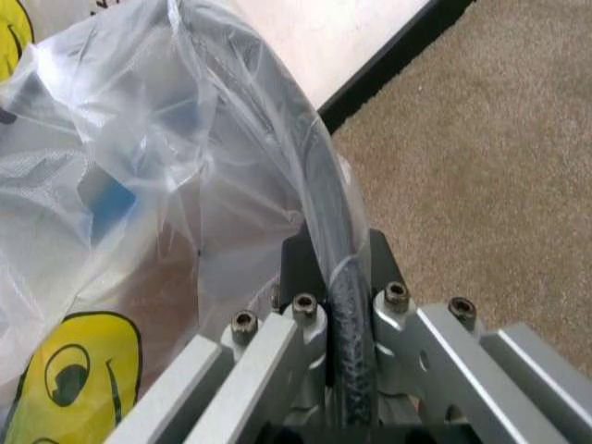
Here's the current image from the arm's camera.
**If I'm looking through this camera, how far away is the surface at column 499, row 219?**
349 millimeters

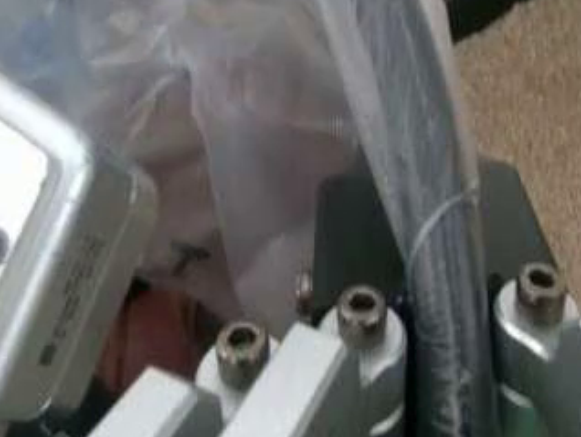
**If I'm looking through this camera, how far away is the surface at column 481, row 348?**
90 millimeters

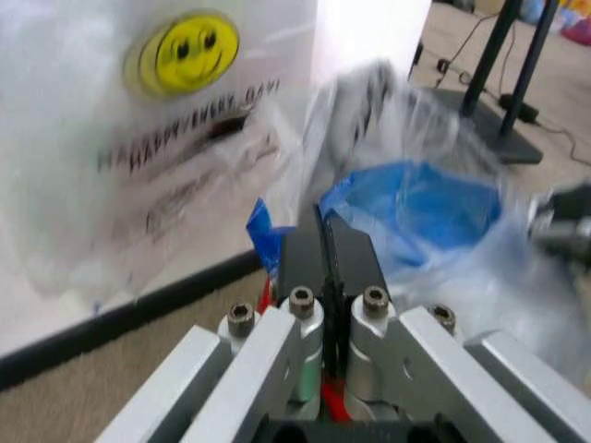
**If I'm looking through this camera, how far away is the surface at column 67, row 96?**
253 millimeters

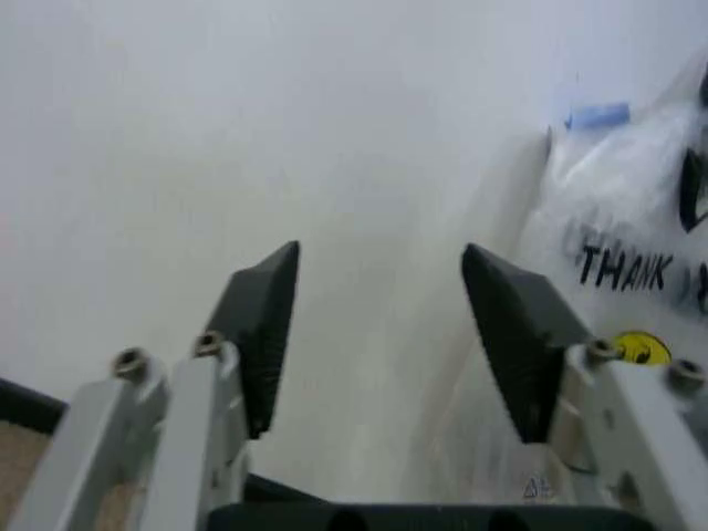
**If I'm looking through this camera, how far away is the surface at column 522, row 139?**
374 millimeters

